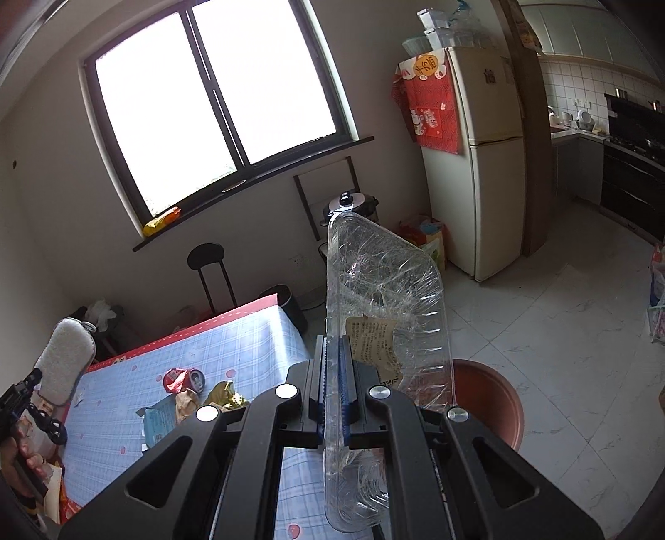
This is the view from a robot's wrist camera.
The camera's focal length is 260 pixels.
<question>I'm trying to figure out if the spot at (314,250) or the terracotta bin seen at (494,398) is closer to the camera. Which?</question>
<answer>the terracotta bin seen at (494,398)</answer>
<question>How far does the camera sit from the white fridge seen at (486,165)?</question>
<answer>100.2 centimeters</answer>
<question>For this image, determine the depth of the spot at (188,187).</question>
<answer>128.9 centimeters</answer>
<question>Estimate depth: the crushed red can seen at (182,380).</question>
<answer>48.1 centimeters</answer>
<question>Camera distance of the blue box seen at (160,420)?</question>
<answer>40.7 centimeters</answer>
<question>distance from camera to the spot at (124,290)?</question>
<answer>124.0 centimeters</answer>
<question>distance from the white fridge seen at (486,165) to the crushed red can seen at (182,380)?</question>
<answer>144.9 centimeters</answer>
